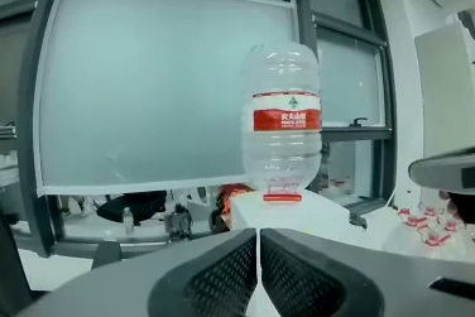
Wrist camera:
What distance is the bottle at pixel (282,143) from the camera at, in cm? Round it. 47 centimeters
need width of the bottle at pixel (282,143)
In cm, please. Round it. 21 centimeters
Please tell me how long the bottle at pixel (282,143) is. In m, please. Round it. 0.41 meters
